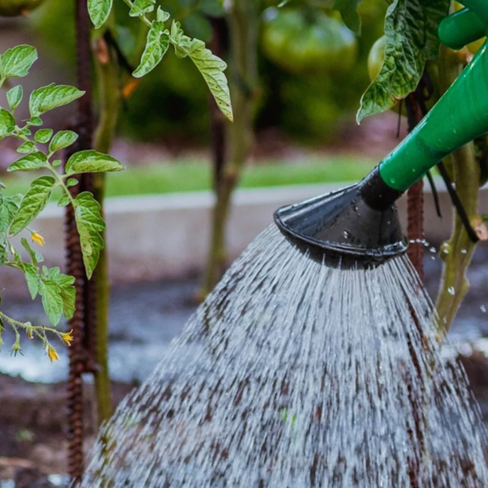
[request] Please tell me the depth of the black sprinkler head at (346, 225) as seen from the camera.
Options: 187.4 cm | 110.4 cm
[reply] 110.4 cm
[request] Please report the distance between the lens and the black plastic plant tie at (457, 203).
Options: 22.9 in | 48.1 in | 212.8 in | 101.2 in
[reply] 48.1 in
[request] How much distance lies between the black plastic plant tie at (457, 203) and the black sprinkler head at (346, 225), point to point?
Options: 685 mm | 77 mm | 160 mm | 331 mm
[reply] 160 mm
